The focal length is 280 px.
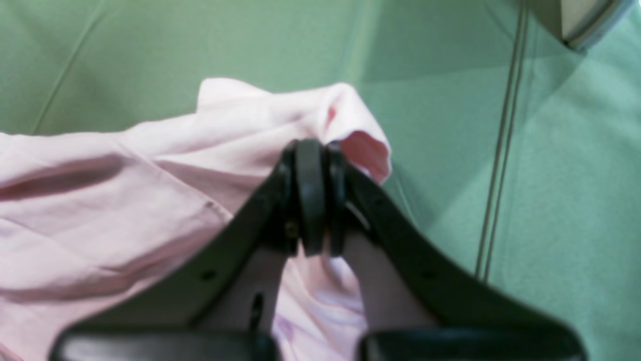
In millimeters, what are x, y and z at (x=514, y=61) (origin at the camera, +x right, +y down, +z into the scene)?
(170, -105, 240)

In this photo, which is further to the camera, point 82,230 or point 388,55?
point 388,55

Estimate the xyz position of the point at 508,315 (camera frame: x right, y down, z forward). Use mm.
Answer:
(33, 24, 48)

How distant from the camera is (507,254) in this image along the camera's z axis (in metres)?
0.20

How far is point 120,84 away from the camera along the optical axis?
0.809 ft

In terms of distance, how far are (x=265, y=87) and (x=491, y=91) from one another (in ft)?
0.64

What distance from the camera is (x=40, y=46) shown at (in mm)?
260

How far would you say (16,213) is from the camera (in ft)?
0.62

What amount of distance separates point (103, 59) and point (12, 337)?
0.755ft

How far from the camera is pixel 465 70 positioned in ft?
0.78

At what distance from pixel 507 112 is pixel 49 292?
0.36m

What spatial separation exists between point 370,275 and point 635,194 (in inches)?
10.41

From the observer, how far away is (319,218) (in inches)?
3.72

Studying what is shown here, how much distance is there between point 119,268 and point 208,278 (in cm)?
17.2

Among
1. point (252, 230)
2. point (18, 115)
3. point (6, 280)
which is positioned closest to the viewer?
point (252, 230)

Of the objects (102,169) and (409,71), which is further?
(409,71)

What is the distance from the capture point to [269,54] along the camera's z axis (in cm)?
24.8

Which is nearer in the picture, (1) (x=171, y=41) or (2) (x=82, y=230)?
(2) (x=82, y=230)

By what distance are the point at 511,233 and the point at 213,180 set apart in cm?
21.7

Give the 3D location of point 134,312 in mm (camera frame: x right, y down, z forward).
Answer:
(-33, 24, 49)

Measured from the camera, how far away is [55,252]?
0.18 metres

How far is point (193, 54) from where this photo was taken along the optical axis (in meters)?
0.25

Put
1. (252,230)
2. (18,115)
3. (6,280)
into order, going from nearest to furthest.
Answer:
(252,230), (6,280), (18,115)
